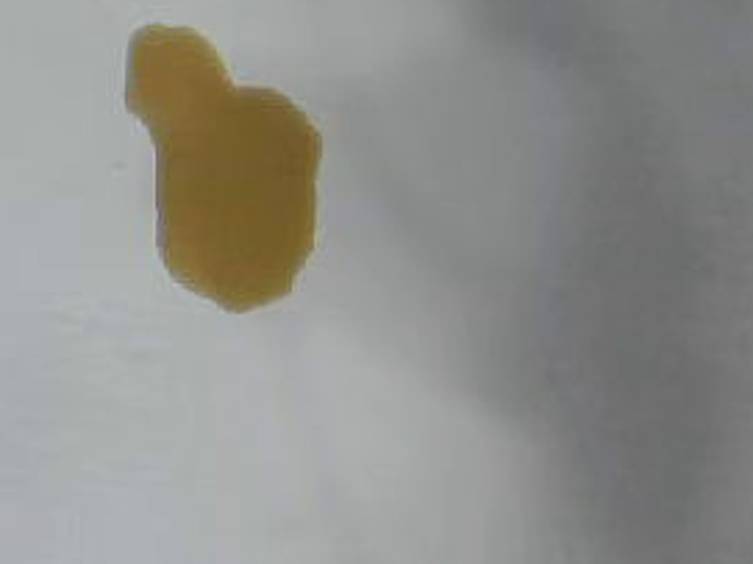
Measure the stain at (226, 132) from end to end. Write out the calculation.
True size ≈ 6.8 cm
Edges: (204, 38), (266, 303)
Size in pixels = √((266 − 204)² + (303 − 38)²) = 272 px
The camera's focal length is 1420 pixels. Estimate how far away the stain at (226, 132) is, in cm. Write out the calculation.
Distance from the camera = focal length × true size ÷ size in pixels = 1420 × 6.8 ÷ 272 = 35.5 cm
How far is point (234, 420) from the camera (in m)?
0.367
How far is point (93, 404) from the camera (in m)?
0.401
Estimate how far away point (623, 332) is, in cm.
29.3
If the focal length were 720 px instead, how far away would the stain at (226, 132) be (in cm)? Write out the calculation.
Distance from the camera = focal length × true size ÷ size in pixels = 720 × 6.8 ÷ 272 = 18.0 cm
